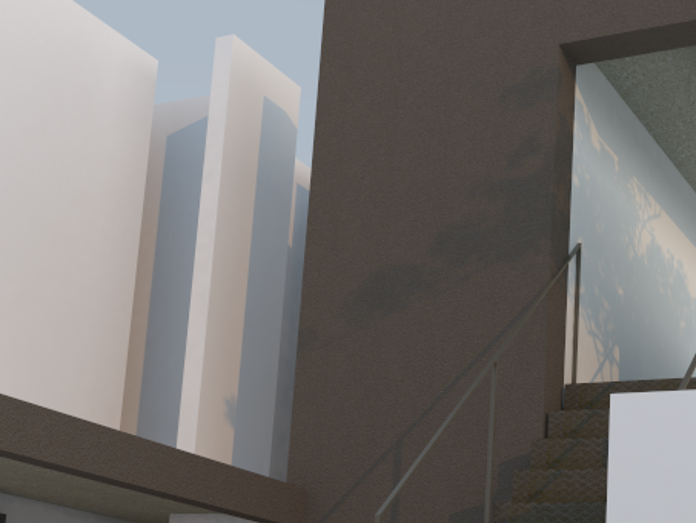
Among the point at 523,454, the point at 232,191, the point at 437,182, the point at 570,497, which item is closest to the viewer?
the point at 570,497

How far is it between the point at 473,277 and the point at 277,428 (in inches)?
158

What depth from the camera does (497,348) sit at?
818 centimetres

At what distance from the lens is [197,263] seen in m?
9.95

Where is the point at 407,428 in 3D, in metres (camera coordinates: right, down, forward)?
(0.37, 1.03, 8.32)

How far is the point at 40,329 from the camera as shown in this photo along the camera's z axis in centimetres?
943

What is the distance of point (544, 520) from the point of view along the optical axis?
693 centimetres

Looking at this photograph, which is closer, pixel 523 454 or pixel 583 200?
pixel 523 454

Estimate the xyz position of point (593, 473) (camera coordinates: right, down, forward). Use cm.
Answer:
(131, 112, 714)

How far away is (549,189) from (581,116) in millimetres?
795

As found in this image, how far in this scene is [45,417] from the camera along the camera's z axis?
654cm

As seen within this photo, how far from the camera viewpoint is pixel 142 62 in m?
10.8

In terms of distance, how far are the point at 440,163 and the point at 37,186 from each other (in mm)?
2855

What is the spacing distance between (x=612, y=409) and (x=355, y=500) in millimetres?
3193

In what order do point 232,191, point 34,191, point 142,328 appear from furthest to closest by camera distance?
point 142,328 → point 232,191 → point 34,191

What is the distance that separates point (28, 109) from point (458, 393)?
367 cm

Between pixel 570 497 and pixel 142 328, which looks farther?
pixel 142 328

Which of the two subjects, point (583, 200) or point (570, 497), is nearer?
point (570, 497)

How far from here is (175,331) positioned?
35.8 ft

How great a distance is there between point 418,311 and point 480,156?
105 cm

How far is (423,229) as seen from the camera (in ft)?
28.6

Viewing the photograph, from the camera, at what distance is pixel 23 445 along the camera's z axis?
6.39 metres

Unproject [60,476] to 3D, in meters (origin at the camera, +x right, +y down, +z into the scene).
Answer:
(-1.70, 1.27, 7.97)
